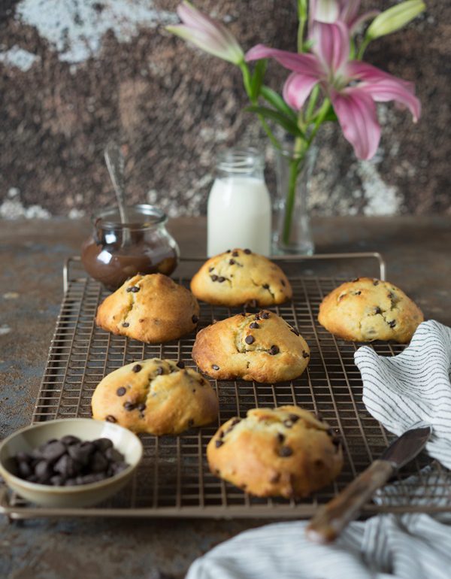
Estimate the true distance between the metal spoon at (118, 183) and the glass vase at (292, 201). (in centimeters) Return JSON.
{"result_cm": 21.1}
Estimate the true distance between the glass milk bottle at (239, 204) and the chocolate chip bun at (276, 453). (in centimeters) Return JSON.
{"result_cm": 41.6}
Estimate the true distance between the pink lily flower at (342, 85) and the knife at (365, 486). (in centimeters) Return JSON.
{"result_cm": 50.5}
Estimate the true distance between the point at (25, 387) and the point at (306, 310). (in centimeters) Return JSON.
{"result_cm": 30.0}
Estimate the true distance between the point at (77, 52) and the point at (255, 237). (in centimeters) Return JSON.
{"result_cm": 32.4}
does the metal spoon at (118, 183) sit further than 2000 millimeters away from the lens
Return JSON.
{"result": false}
